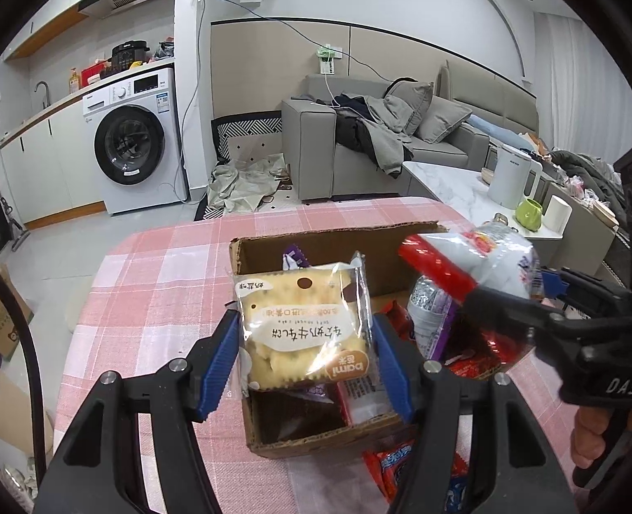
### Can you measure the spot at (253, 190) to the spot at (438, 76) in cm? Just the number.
207

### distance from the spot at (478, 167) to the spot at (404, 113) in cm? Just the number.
73

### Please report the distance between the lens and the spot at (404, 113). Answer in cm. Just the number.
156

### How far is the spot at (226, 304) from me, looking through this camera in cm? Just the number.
31

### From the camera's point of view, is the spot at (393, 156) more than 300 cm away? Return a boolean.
false

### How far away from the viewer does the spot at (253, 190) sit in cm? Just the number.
194

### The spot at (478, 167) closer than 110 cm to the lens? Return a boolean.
false

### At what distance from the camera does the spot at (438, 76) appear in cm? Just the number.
176

